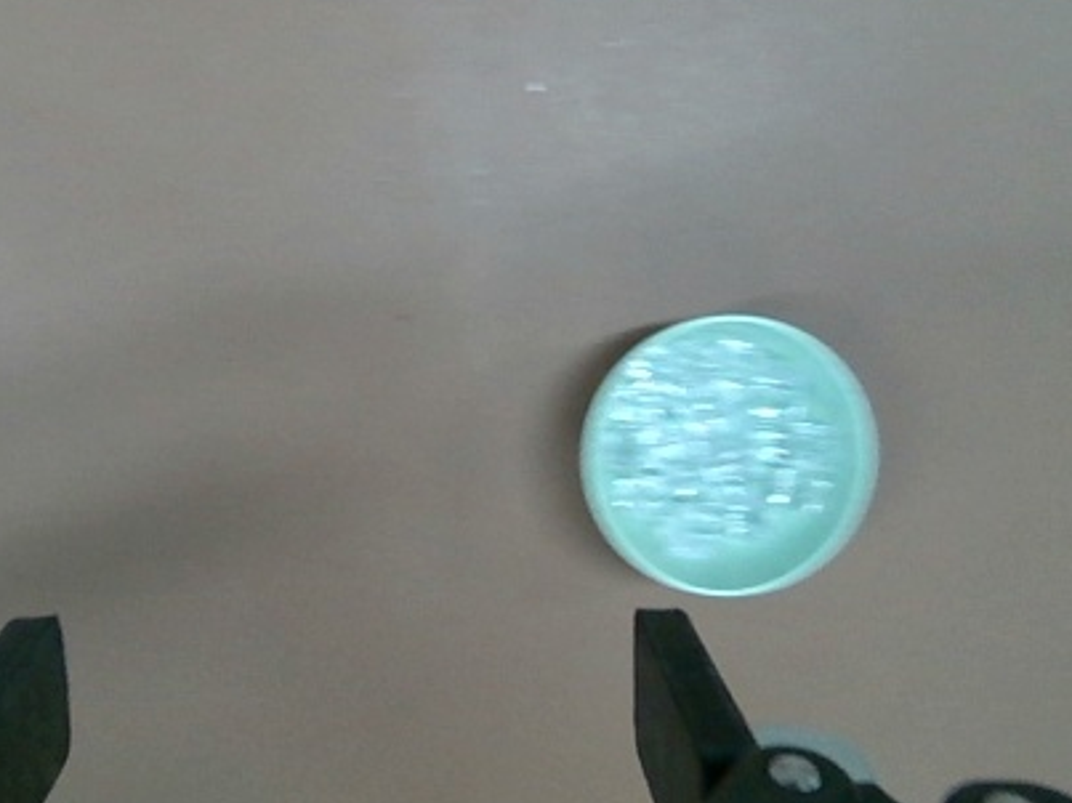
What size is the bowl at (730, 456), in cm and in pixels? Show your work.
Real span ≈ 14.2 cm
Edge pixels: (578, 456), (879, 456)
Span in pixels = 879 − 578 = 301 px
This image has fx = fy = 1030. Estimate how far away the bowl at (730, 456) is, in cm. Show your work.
Depth = focal length × real span ÷ span in pixels = 1030 × 14.2 ÷ 301 = 48.6 cm
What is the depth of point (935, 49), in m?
0.525
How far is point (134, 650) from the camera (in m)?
0.543
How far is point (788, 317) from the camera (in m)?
0.533
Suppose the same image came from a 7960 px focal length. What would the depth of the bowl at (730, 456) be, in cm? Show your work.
Depth = focal length × real span ÷ span in pixels = 7960 × 14.2 ÷ 301 = 375.5 cm
